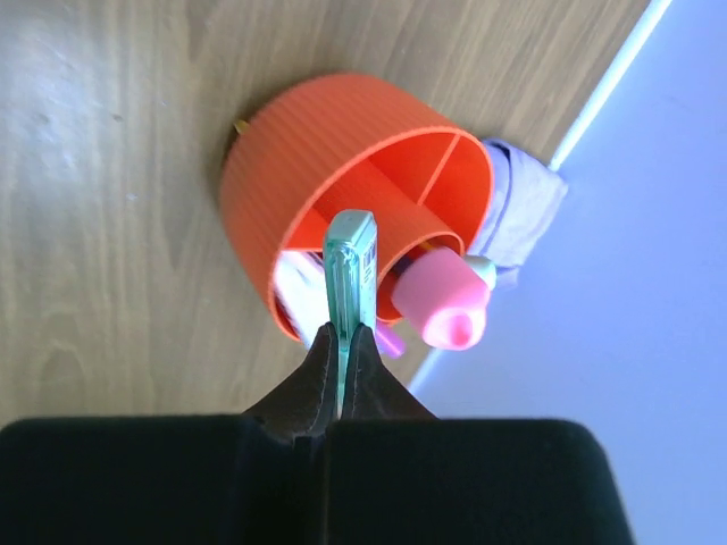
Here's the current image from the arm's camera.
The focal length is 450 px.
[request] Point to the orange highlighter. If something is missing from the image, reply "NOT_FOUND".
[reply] NOT_FOUND
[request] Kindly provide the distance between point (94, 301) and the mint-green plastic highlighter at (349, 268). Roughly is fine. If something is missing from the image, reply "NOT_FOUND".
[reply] 222mm.
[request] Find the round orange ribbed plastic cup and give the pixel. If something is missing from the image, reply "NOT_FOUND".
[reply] (306, 149)
